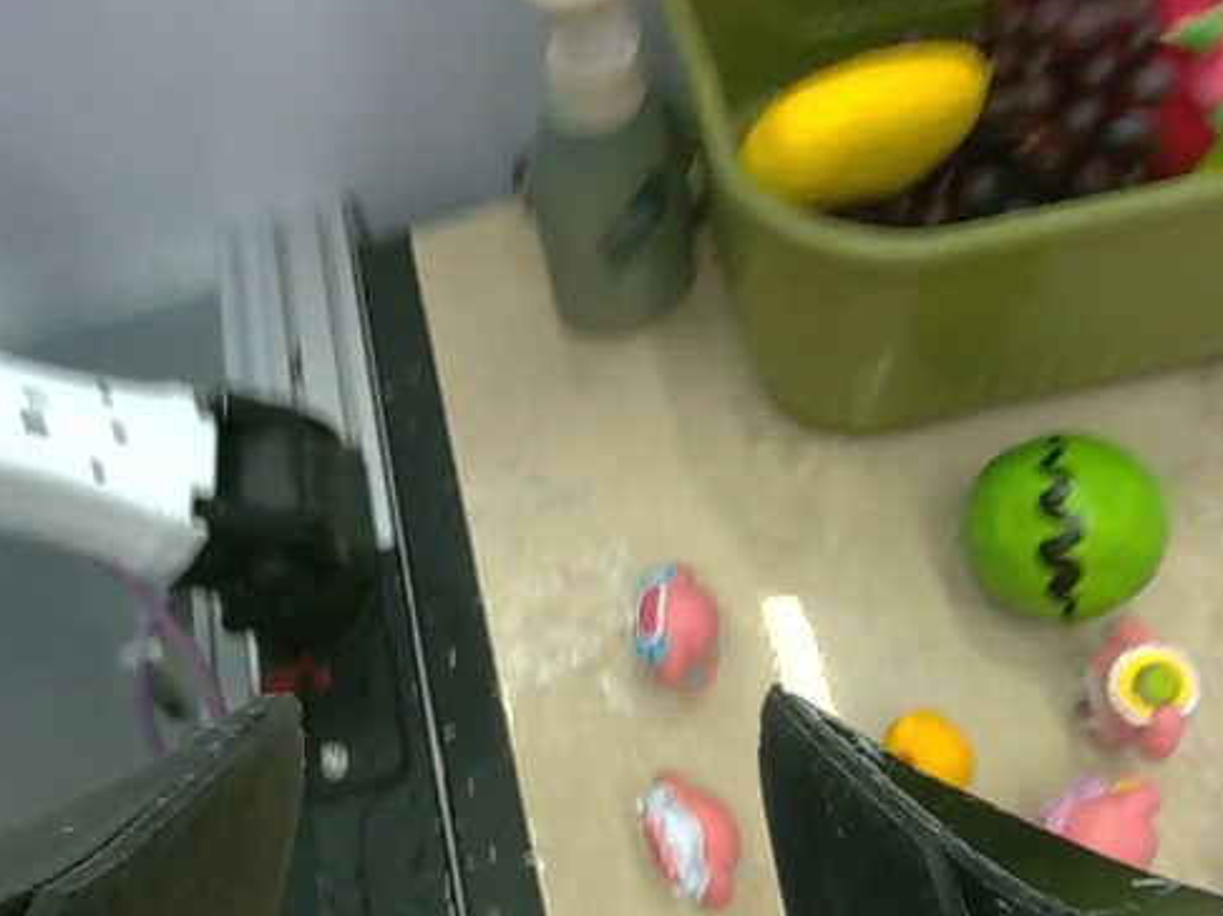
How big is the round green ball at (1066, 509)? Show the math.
Physical size ≈ 7.8 cm
Opposite edges: (1066, 436), (1066, 620)
Size in pixels = 620 − 436 = 184 px
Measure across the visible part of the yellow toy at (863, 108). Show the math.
Physical size ≈ 6.4 cm
Opposite edges: (848, 62), (893, 195)
Size in pixels = √((893 − 848)² + (195 − 62)²) = 140 px
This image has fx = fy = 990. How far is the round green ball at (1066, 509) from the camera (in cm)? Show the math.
Depth = focal length × physical size / size in pixels = 990 × 7.8 / 184 = 42.0 cm
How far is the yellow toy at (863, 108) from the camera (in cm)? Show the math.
Depth = focal length × physical size / size in pixels = 990 × 6.4 / 140 = 45.3 cm
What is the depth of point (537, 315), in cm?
59.2
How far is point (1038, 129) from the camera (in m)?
0.435
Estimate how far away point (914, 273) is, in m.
0.376
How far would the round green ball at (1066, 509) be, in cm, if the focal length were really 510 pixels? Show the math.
Depth = focal length × physical size / size in pixels = 510 × 7.8 / 184 = 21.6 cm
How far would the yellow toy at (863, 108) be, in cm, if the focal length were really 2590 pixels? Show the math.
Depth = focal length × physical size / size in pixels = 2590 × 6.4 / 140 = 118.4 cm
